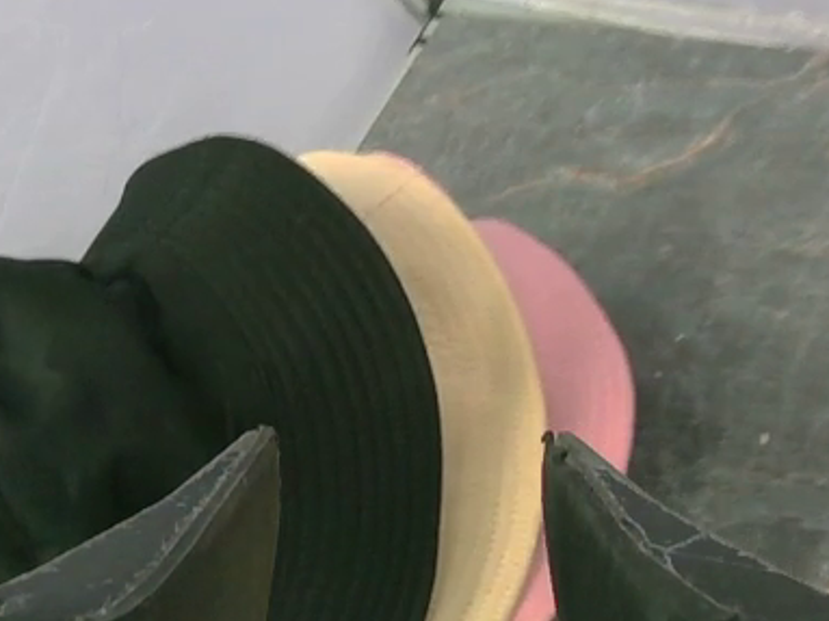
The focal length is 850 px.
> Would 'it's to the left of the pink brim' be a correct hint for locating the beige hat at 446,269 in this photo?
Yes
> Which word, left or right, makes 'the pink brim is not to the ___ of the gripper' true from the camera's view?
Left
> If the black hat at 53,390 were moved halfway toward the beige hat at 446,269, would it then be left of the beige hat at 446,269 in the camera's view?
Yes
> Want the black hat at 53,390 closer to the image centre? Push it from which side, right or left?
Left
